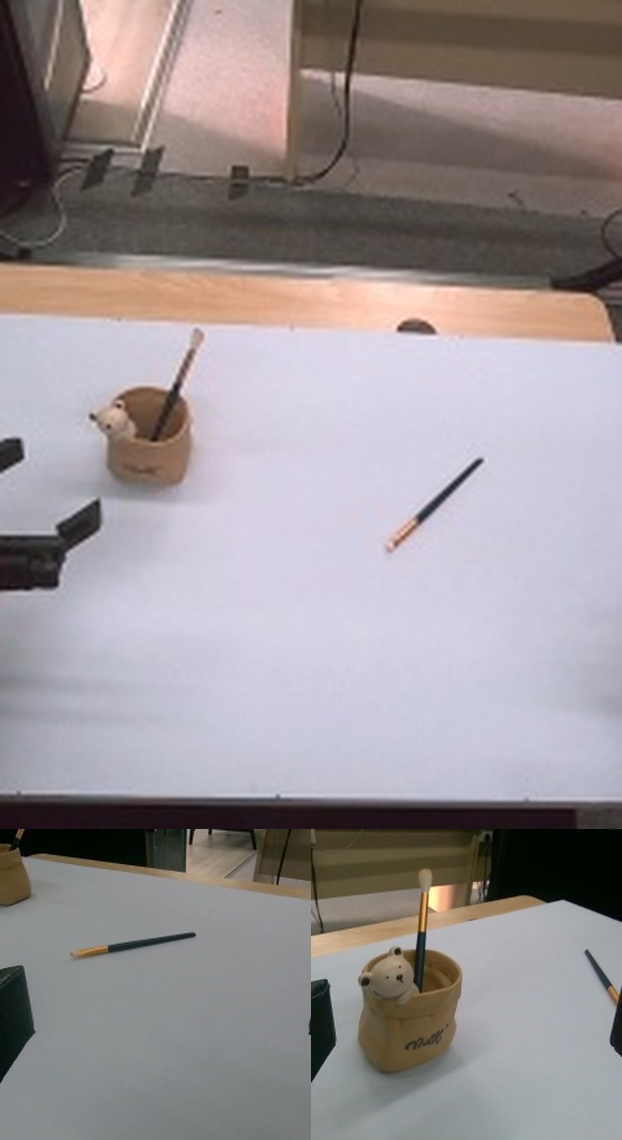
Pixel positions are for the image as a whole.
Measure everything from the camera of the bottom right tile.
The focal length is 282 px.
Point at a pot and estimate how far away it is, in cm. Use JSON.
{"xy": [408, 1017], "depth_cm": 20.0}
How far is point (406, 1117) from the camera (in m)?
0.202
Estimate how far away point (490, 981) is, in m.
0.355
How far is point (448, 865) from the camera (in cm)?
179.2
